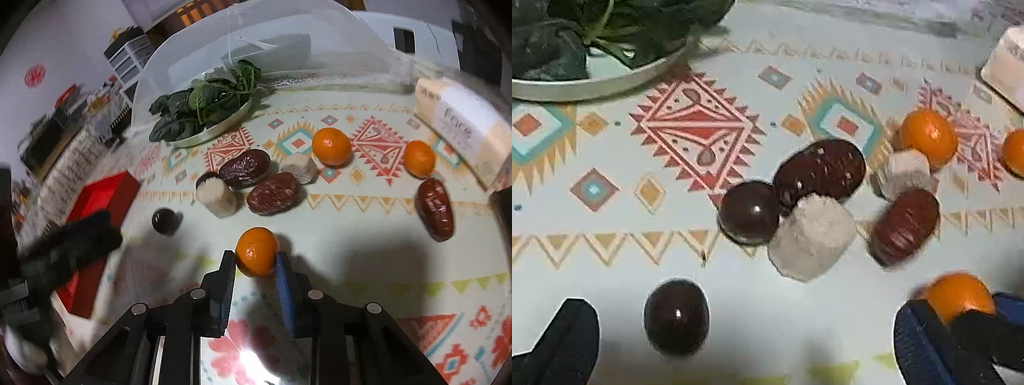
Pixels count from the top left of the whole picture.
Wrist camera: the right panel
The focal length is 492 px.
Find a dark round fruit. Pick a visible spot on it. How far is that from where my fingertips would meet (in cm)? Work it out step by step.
Where the fingertips would meet: at (746, 303), depth ≈ 13.1 cm
Dark round fruit: at (675, 315), depth ≈ 16.4 cm
Forward = object depth − fingertip depth = 16.4 − 13.1 = 3.3 cm
Right of the fingertips ≈ -2.5 cm
Down from the fingertips ≈ 1.4 cm
Straight-line distance = √(forward² + right² + down²) = √(3.3² + (-2.5)² + 1.4²) = 4.4 cm
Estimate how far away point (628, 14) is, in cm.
25.4
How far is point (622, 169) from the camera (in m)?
0.232
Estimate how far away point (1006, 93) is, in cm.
36.3
